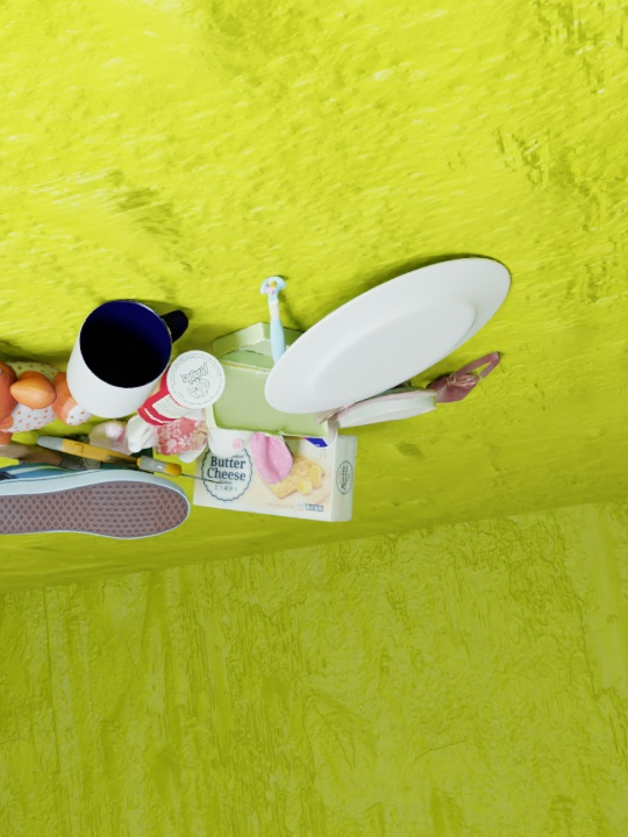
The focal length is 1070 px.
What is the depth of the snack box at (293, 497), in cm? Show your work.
Edges: (196, 466), (354, 480)
True span parallel to the image plane: about 19.9 cm
Apparent span = sqrt((354 - 196)^2 + (480 - 466)^2) = 159 px
Distance from the camera = focal length * true span / apparent span = 1070 * 19.9 / 159 = 133.9 cm
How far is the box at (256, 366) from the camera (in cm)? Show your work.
Edges: (212, 413), (330, 413)
True span parallel to the image plane: about 12.0 cm
Apparent span = 330 - 212 = 118 px
Distance from the camera = focal length * true span / apparent span = 1070 * 12.0 / 118 = 108.8 cm
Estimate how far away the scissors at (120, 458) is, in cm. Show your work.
Edges: (36, 439), (183, 473)
True span parallel to the image plane: about 17.1 cm
Apparent span = sqrt((183 - 36)^2 + (473 - 439)^2) = 151 px
Distance from the camera = focal length * true span / apparent span = 1070 * 17.1 / 151 = 121.2 cm
